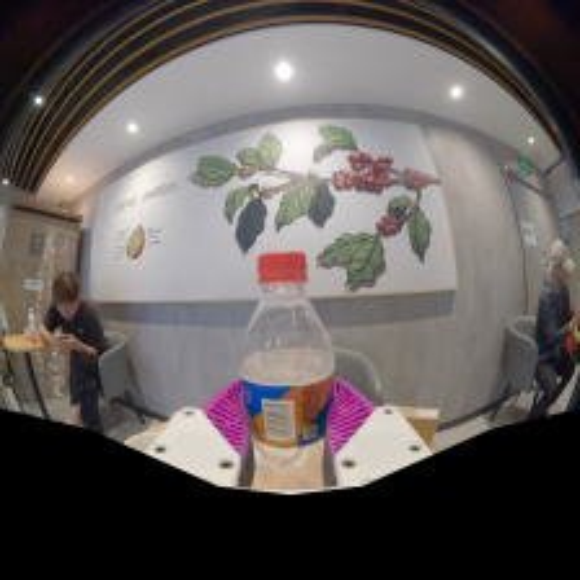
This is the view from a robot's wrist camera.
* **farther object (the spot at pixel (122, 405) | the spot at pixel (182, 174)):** the spot at pixel (122, 405)
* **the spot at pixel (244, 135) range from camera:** 1.31 m
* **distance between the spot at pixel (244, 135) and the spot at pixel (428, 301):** 1.63 m
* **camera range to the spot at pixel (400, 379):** 1.20 m
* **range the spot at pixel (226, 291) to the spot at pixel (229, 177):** 0.74 m
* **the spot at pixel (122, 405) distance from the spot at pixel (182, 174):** 2.28 m
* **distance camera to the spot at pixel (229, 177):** 1.31 m
